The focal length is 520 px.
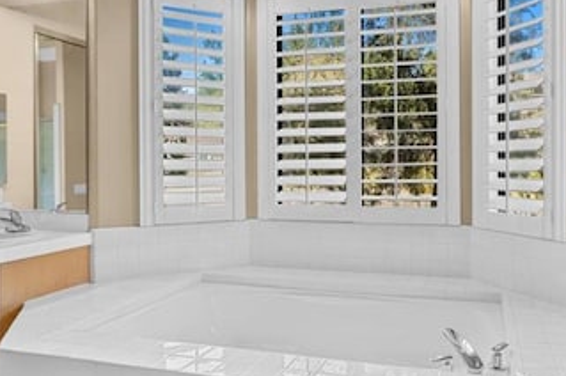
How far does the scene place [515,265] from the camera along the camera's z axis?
238cm

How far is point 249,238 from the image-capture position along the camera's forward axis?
10.5 feet

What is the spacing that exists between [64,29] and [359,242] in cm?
198

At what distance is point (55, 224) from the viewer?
3099 millimetres

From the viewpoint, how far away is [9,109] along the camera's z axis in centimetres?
327

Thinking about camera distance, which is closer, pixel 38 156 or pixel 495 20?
pixel 495 20

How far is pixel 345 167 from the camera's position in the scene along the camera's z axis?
9.54ft

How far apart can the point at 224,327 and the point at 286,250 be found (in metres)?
0.56

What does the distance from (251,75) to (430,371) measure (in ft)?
6.85

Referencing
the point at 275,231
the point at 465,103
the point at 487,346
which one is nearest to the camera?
the point at 487,346

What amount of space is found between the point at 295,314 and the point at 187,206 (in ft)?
2.94

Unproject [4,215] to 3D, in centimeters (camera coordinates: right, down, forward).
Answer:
(-155, 15, 330)

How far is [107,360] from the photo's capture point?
1.86 metres

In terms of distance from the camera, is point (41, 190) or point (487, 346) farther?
point (41, 190)

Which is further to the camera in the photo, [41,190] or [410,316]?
[41,190]

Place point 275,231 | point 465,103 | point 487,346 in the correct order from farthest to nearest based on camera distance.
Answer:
point 275,231
point 465,103
point 487,346

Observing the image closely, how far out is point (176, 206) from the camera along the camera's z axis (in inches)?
121

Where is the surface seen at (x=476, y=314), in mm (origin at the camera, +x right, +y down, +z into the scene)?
(880, 575, 2283)

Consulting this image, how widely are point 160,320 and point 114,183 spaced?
0.84m

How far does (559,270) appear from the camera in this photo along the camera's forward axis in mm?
2135

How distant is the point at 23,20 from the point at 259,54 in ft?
4.29

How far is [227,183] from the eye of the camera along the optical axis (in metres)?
3.15

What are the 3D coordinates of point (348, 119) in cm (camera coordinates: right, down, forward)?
(38, -38, 288)
